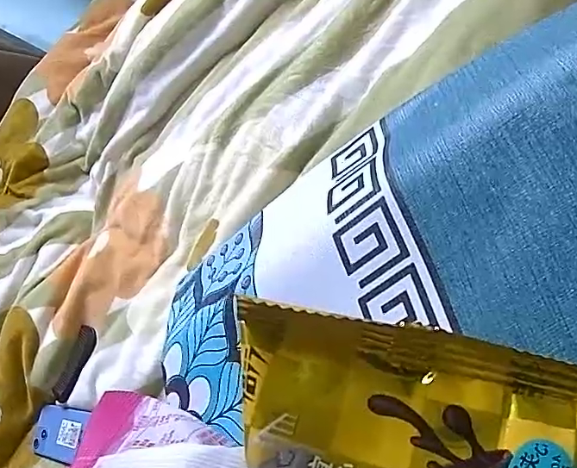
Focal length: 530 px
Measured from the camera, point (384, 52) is 438 mm away.
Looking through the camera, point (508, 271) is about 124 mm away.
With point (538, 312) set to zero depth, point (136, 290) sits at 514 mm.
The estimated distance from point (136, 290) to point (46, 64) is 611 mm.
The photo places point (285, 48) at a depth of 551 mm.
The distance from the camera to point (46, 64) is 949 mm.
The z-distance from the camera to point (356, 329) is 109 mm.
